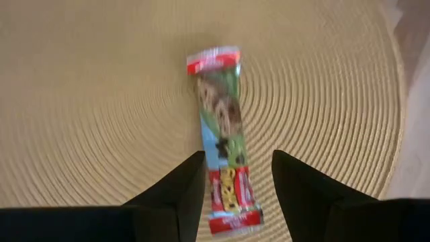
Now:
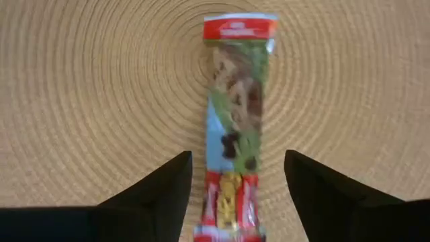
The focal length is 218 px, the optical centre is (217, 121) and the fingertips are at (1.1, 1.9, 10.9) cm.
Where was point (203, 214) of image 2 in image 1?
[212, 202]
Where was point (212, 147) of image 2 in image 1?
[209, 152]
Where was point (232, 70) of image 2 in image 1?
[214, 93]
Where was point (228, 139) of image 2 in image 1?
[220, 144]
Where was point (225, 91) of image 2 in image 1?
[211, 110]
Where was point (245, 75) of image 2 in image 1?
[224, 95]
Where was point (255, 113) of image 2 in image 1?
[236, 121]
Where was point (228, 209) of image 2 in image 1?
[230, 195]
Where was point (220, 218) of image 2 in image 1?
[225, 203]
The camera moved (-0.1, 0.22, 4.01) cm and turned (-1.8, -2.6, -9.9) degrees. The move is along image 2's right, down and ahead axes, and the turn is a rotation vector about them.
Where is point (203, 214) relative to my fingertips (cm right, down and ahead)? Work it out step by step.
In image 1: (212, 202)
Lens distortion: small
Without the rotation = (212, 202) rotated by (1.8, 2.6, 9.9) degrees = (209, 193)
Parallax in y = 193 - 214 = -21 px
Pixels from centre = 193 - 121 = 72 px
Depth = (focal length · move down - pixels from centre · move ahead) / parallax = (218 · 0.22 - 72 · 4.01) / (-21) = (47.96 - 288.72) / (-21) = -240.76 / (-21) = 11.5 cm
Right of the camera = (x - centre x) · depth / focal length = (203 - 217) · 11.5 / 218 = -0.7 cm
Down from the camera = (y - centre y) · depth / focal length = (214 - 121) · 11.5 / 218 = 4.9 cm
Offset = (right, down, depth) - fingertips = (-0.7, 4.9, 11.5) - (1.1, 1.9, 10.9) = (-1.8, 3.0, 0.6) cm
If I closed now, would that point be between the fingertips? no
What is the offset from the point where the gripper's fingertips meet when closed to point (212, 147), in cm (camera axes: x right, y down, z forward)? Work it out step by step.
In image 1: (209, 152)
Lens distortion: small
Without the rotation = (209, 152) rotated by (1.8, 2.6, 9.9) degrees = (214, 144)
Parallax in y = 144 - 147 = -3 px, too small to triangulate
Depth by eye ≈ 12.3 cm
Right of the camera = (x - centre x) · depth / focal length = (212 - 217) · 12.3 / 218 = -0.3 cm
Down from the camera = (y - centre y) · depth / focal length = (147 - 121) · 12.3 / 218 = 1.5 cm
Offset = (right, down, depth) - fingertips = (-0.3, 1.5, 12.3) - (1.1, 1.9, 10.9) = (-1.4, -0.4, 1.4) cm
If I closed now, would that point be between the fingertips? maybe
